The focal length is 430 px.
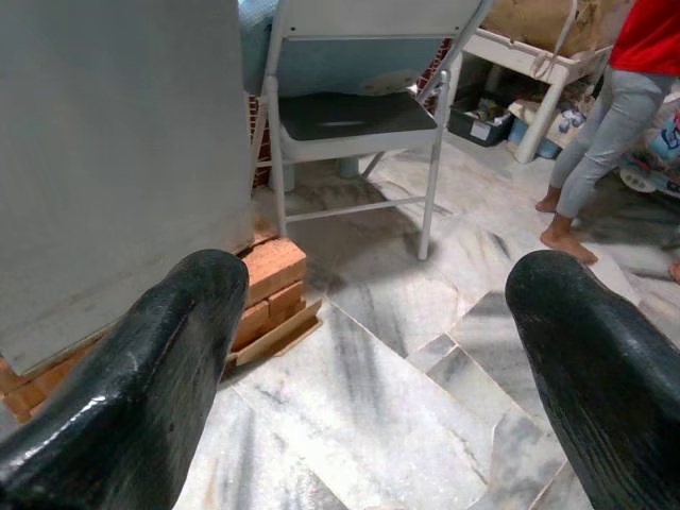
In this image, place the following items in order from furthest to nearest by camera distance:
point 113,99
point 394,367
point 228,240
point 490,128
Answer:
point 490,128 > point 394,367 > point 228,240 > point 113,99

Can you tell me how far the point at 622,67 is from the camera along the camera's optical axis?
1.050 metres

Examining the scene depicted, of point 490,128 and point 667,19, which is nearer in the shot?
point 667,19

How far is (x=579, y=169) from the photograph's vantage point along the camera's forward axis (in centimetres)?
119.8

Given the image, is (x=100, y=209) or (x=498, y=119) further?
(x=498, y=119)

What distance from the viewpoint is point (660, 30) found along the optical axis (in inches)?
37.89

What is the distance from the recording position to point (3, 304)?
54.5cm

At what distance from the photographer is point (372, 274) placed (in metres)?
1.136

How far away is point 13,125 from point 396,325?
814mm

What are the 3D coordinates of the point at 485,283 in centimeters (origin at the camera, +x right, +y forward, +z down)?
(39.2, 115.5, 8.4)

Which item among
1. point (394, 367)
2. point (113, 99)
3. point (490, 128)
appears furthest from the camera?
point (490, 128)

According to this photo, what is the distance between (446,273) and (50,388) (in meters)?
0.916

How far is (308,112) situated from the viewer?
92.8 centimetres

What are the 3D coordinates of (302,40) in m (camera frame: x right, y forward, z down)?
(-0.068, 0.772, -0.383)

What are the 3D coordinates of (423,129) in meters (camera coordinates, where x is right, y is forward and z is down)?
(0.186, 0.947, -0.273)

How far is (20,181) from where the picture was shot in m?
0.485

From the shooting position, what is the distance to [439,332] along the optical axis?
3.376 ft

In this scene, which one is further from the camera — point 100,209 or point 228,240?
point 228,240

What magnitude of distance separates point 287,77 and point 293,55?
6.5 cm

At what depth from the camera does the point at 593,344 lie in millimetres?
71

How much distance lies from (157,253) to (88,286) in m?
0.109

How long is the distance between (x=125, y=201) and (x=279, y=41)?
38.6 cm

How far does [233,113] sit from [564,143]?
1.360 m
